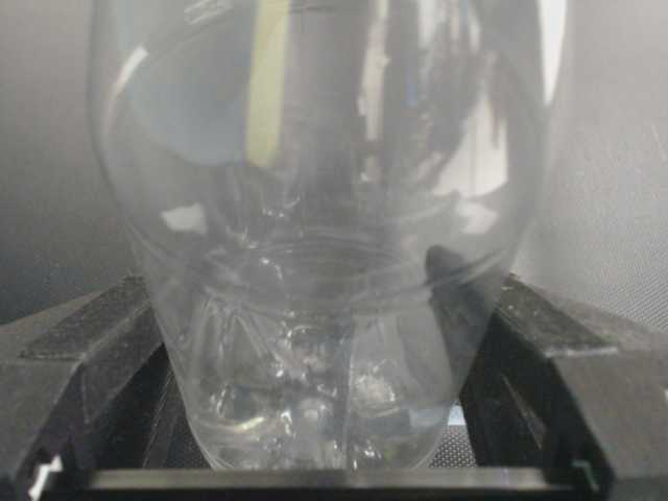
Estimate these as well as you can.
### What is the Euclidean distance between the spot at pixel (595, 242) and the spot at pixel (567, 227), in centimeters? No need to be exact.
About 1cm, straight-line.

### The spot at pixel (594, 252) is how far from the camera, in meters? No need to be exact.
It's about 0.19m away.

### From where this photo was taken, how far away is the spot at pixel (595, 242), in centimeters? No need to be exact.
Roughly 19cm from the viewpoint.

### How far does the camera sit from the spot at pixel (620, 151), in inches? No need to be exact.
The spot at pixel (620, 151) sits about 8in away.

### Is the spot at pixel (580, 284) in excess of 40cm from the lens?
No.

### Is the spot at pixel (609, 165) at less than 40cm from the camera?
Yes.

